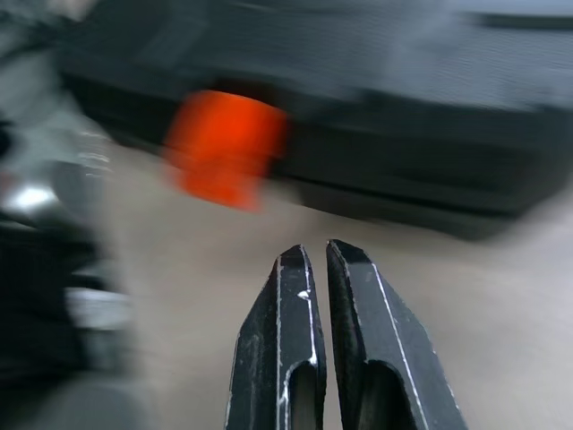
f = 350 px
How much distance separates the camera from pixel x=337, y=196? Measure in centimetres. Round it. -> I'd say 14 cm.
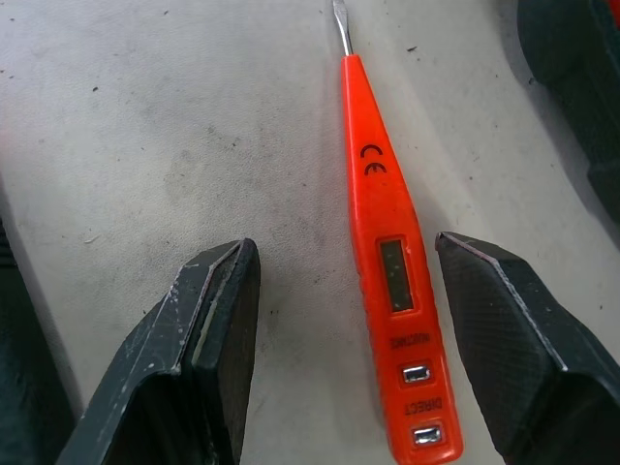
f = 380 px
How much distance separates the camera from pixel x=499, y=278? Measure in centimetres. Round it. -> I'd say 7 cm.
